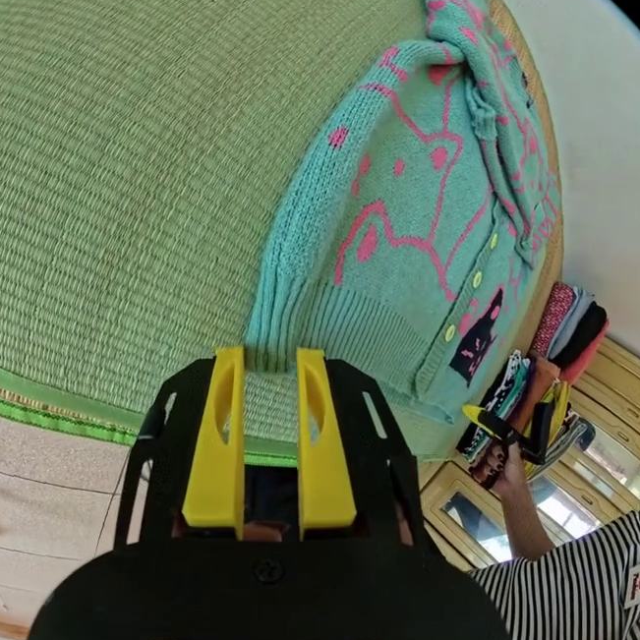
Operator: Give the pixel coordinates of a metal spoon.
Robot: no metal spoon visible
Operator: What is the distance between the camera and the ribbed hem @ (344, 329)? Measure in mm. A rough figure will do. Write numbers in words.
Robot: two hundred nine millimetres
